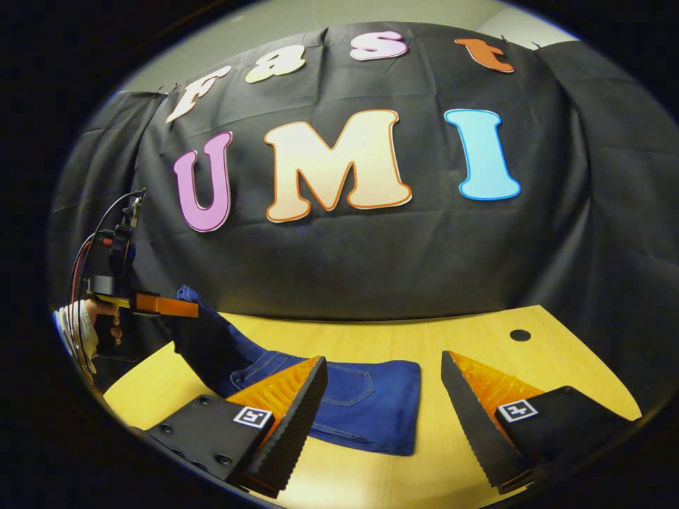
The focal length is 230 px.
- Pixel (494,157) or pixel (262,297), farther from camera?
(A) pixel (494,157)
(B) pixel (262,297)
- (B)
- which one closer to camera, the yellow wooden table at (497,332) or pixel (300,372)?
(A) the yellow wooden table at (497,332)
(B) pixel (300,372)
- (B)
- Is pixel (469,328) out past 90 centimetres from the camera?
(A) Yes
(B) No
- (B)
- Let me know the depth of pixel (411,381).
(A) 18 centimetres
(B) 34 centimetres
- (B)
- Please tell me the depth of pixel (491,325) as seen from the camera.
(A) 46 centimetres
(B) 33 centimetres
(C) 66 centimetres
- (A)
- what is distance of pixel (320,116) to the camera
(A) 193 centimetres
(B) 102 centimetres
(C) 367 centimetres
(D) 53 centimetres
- (D)
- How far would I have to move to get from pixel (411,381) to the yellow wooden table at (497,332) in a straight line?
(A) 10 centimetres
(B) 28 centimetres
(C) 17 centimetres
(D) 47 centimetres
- (B)
